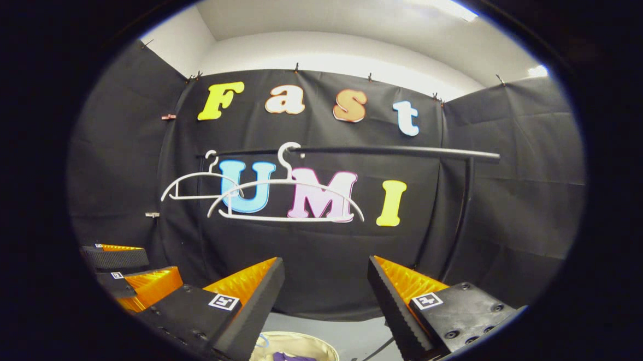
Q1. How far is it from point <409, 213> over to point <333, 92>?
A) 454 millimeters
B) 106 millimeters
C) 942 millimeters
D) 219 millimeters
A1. C

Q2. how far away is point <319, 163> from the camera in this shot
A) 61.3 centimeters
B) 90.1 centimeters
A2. B

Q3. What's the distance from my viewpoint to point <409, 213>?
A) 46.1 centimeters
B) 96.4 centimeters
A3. B

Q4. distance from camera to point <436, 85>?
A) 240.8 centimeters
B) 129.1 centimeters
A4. B

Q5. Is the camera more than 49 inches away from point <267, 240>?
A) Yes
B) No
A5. B

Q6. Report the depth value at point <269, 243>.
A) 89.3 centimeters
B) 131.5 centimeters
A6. A

